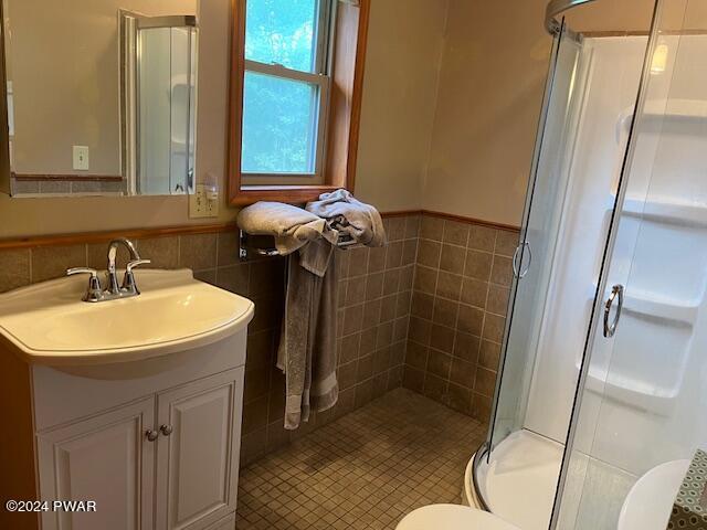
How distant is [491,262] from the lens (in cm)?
279

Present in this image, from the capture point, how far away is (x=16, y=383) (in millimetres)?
1314

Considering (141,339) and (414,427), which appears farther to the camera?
(414,427)

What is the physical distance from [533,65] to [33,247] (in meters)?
2.18

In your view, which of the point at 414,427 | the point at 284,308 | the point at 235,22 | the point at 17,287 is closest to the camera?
the point at 17,287

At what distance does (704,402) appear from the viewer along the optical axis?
6.70 feet

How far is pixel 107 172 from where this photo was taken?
1632mm

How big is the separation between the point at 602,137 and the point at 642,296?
0.81m

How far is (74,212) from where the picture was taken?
5.26 feet

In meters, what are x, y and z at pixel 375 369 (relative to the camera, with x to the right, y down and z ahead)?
(0.12, 0.56, 2.99)

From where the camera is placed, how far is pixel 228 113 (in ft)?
6.32

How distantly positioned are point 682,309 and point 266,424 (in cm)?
170

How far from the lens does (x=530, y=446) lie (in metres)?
2.50

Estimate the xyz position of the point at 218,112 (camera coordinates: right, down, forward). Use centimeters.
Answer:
(-46, -52, 190)

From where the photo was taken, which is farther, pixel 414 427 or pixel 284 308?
pixel 414 427

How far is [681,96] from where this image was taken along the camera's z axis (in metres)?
1.85

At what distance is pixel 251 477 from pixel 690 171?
2.02 m

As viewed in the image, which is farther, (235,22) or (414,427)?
(414,427)

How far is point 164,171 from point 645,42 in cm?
188

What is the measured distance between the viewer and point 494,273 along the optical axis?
2.78m

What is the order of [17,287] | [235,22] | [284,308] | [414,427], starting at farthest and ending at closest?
[414,427]
[284,308]
[235,22]
[17,287]

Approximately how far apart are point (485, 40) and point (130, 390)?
7.37ft

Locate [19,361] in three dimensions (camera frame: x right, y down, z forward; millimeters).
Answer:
(-774, 224, 1288)
